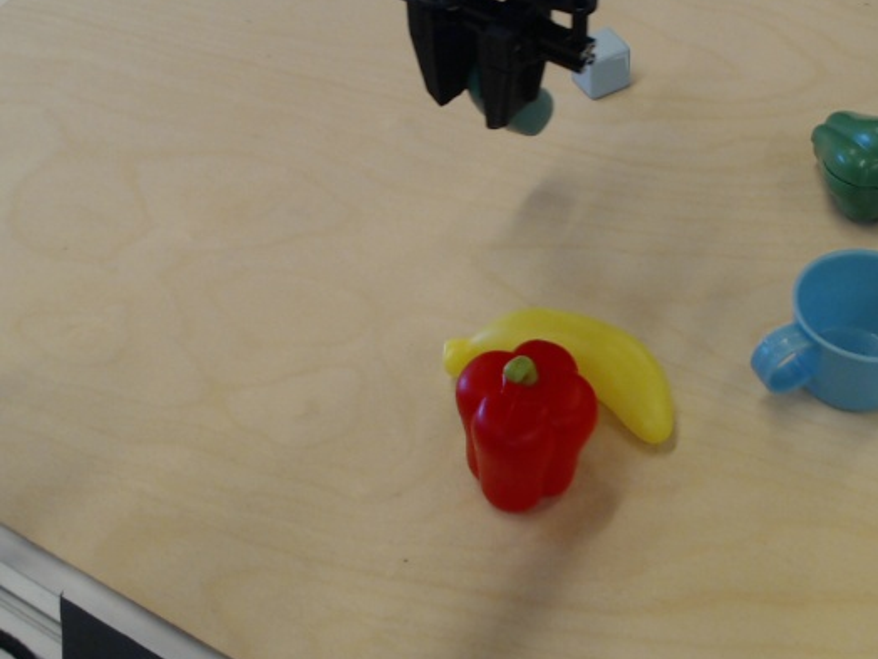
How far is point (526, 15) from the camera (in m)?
0.369
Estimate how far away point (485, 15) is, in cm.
38.2
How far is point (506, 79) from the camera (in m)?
0.384
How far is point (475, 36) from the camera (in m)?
0.420
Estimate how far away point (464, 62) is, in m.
0.423
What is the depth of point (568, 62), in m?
0.372
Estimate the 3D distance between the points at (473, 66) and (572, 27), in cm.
7.8
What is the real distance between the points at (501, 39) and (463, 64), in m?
0.054
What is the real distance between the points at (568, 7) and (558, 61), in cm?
2.6
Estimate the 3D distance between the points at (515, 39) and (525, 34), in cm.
0.6
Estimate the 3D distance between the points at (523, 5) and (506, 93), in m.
0.034
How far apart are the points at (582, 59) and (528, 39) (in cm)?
2.3
